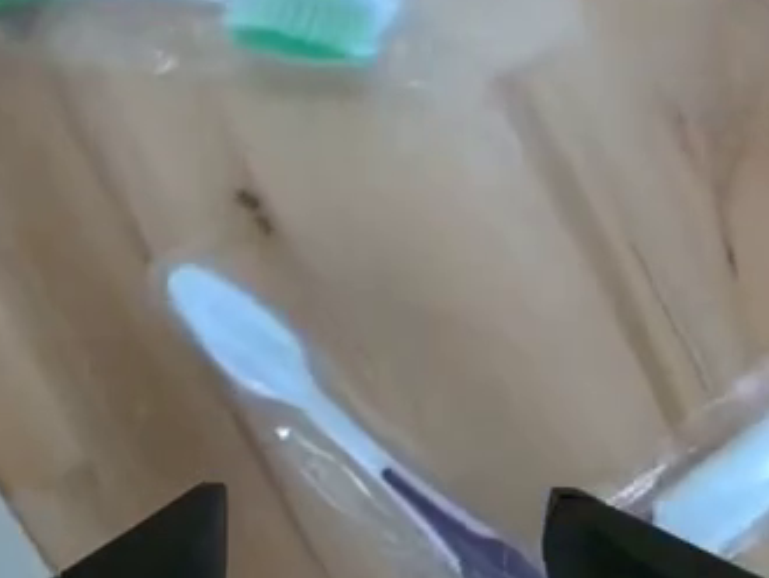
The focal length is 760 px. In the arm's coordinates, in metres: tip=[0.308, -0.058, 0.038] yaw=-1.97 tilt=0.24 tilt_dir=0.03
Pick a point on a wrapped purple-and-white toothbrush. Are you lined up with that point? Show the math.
Wrapped purple-and-white toothbrush: at (353, 490)
Spot straight below the gripper: (392, 446)
Error right in the image ~ -0.008 m
Error up in the image ~ -0.010 m
Image right, in the arm's axes = (cos(yaw), sin(yaw)) = (cos(-1.97), sin(-1.97)) = (-0.389, -0.921)
Image up, in the arm's axes = (-sin(yaw), cos(yaw)) = (0.921, -0.389)
Move = error right * image right + error up * image up = -0.008 * (-0.389, -0.921) + (-0.010) * (0.921, -0.389) = (-0.006, 0.011) m
Goal = tip + move = (0.308, -0.058) + (-0.006, 0.011) = (0.302, -0.047) m
Length of the move = sqrt((-0.006)**2 + 0.011**2) = 0.013 m
Lined up (within 0.02 m)? 0.013 < 0.02, so yes
